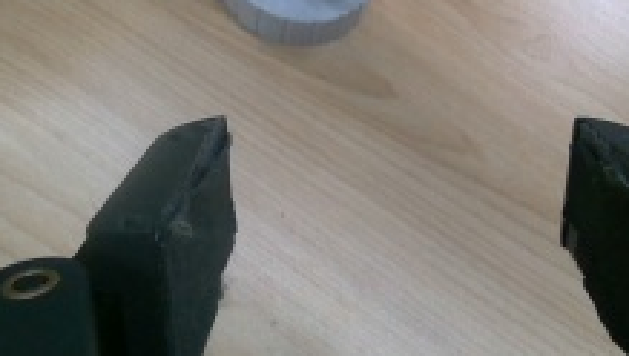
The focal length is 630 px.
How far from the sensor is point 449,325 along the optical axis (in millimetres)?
200

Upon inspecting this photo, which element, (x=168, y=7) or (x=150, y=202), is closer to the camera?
(x=150, y=202)

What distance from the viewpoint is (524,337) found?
20.2cm

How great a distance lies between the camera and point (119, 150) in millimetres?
202

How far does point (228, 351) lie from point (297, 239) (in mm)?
39

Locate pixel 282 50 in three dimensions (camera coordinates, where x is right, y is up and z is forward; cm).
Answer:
(-1.1, 4.7, 22.5)

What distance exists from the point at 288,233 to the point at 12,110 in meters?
0.096

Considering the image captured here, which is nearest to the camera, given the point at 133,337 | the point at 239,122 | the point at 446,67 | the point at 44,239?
the point at 133,337

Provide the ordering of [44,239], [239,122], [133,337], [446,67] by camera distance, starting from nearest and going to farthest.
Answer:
[133,337], [44,239], [239,122], [446,67]

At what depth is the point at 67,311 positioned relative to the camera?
2.58 inches

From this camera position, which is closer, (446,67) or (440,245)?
(440,245)

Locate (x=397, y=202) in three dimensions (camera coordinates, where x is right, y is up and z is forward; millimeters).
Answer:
(28, -8, 211)

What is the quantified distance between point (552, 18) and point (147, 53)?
16.3cm

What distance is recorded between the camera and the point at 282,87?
0.720 feet

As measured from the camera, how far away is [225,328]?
18.9 centimetres

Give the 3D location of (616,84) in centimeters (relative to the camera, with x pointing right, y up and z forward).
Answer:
(12.3, 3.8, 24.5)

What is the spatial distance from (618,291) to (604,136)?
0.023 m

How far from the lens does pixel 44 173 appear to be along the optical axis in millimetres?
196

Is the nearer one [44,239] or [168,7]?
[44,239]

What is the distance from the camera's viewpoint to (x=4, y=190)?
0.192m

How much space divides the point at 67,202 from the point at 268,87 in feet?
0.245

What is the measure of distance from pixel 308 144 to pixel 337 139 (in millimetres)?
10

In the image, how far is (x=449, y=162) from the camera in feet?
0.721
